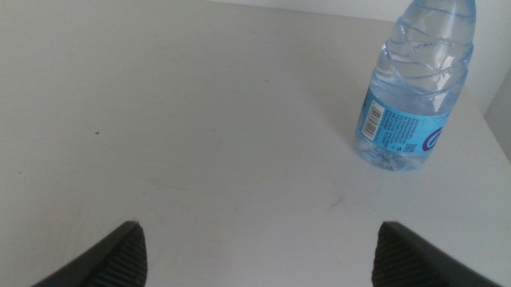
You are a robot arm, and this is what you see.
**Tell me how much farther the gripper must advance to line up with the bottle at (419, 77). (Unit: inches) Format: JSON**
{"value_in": 6.5}

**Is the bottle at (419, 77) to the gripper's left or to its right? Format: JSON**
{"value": "right"}

